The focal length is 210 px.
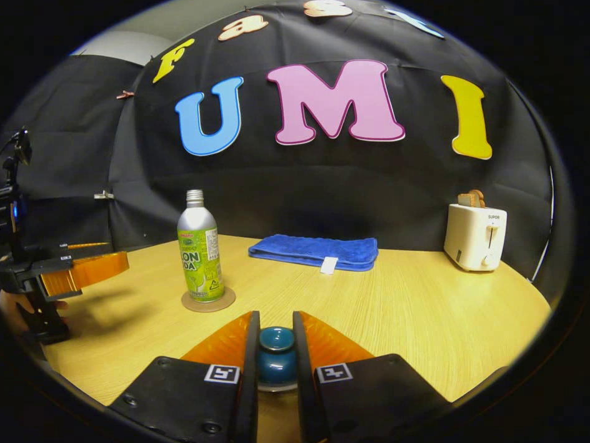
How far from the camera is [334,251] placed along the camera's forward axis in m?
0.586

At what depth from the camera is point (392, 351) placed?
186 mm

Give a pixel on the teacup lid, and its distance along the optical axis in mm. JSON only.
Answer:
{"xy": [275, 352], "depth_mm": 85}

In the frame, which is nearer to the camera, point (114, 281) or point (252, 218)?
point (114, 281)

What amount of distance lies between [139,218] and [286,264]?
2.927 ft

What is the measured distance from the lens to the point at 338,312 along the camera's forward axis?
301mm

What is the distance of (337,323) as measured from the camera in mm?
267

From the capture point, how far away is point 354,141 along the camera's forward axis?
55.8 centimetres

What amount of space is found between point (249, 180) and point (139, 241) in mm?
759

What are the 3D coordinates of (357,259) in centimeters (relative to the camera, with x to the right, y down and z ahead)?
(17.0, 11.6, 52.0)

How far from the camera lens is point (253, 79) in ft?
1.891

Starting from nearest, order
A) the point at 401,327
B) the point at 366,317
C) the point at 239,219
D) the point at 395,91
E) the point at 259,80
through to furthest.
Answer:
the point at 401,327
the point at 366,317
the point at 395,91
the point at 259,80
the point at 239,219

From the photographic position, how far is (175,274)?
429 millimetres

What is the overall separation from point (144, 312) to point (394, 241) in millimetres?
711

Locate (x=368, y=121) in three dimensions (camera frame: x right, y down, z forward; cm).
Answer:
(22.9, -34.2, 51.3)

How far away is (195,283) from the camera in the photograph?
302 millimetres

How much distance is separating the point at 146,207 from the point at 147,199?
0.051 m

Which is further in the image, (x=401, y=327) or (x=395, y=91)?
(x=395, y=91)
